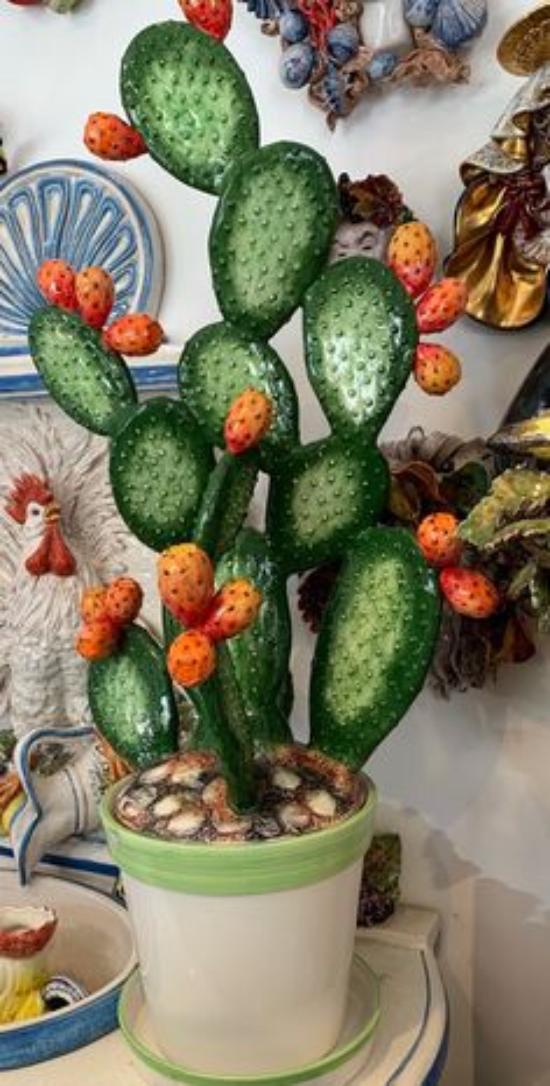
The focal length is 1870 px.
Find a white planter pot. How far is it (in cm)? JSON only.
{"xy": [245, 942], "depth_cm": 105.3}
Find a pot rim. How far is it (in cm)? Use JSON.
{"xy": [241, 854], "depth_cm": 103.7}
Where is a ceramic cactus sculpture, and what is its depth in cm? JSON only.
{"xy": [255, 441], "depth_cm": 101.2}
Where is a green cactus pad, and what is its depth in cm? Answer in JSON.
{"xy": [374, 644], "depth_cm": 110.4}
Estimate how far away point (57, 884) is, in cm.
136.8
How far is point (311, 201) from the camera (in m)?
1.075
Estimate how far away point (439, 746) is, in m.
1.349
